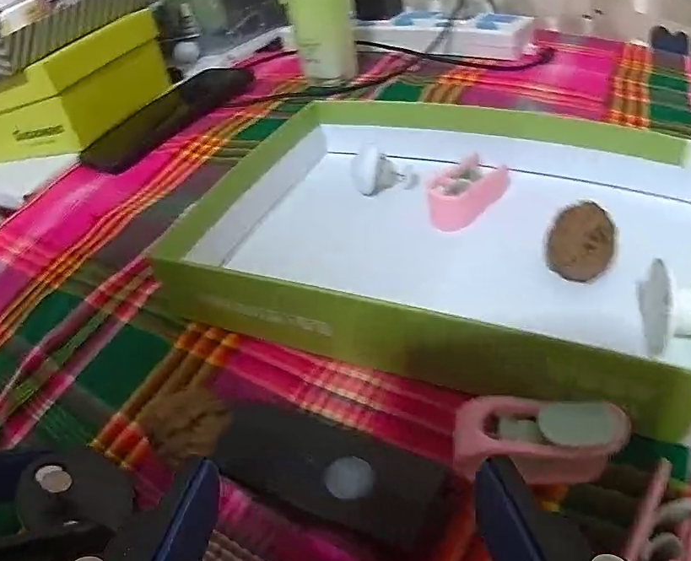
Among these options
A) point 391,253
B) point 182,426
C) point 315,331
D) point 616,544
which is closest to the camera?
point 616,544

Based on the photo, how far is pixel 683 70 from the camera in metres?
0.37

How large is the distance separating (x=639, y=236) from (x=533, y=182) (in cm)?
6.3

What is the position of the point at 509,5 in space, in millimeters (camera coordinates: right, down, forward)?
(181, -313, 506)

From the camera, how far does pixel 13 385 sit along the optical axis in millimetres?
210

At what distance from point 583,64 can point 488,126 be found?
21.8 cm

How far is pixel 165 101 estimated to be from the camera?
43.2 centimetres

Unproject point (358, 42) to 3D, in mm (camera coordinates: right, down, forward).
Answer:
(13, -229, 462)

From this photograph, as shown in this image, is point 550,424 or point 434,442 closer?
point 550,424

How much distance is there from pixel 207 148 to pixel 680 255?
30.6cm

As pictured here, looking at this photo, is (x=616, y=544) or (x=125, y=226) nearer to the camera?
(x=616, y=544)

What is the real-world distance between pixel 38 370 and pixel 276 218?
0.14m

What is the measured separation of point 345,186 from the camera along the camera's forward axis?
0.28 meters

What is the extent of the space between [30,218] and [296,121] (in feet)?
0.75

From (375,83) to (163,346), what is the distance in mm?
282

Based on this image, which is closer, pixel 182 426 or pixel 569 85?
pixel 182 426

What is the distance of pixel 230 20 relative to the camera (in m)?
0.59

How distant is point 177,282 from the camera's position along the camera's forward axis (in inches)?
7.85

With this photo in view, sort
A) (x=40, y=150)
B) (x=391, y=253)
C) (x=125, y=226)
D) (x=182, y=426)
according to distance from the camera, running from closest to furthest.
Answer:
(x=182, y=426)
(x=391, y=253)
(x=125, y=226)
(x=40, y=150)

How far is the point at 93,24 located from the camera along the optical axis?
1.432ft

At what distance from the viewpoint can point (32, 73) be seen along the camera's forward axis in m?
0.38

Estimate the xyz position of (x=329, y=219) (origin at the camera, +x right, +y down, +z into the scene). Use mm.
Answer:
(-8, -30, 256)

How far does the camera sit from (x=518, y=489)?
0.303 ft
